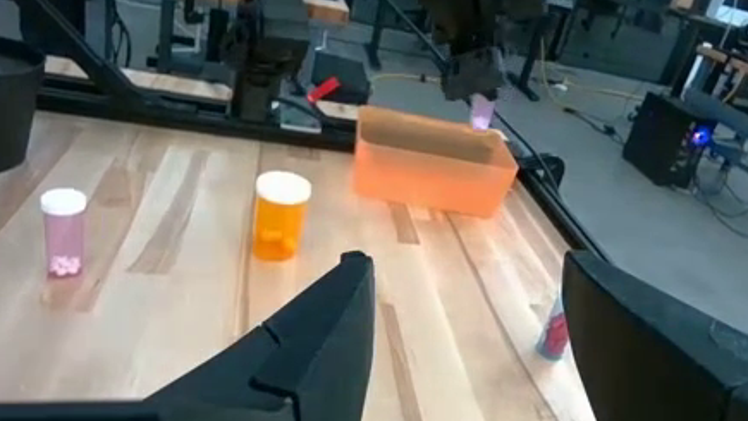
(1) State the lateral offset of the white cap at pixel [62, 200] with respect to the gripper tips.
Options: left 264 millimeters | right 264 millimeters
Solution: left 264 millimeters
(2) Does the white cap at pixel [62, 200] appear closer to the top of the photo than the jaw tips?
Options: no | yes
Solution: yes
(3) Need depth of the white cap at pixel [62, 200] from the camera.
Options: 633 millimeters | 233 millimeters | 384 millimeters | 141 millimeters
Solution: 384 millimeters
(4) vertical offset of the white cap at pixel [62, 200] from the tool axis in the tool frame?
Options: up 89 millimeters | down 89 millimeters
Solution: down 89 millimeters
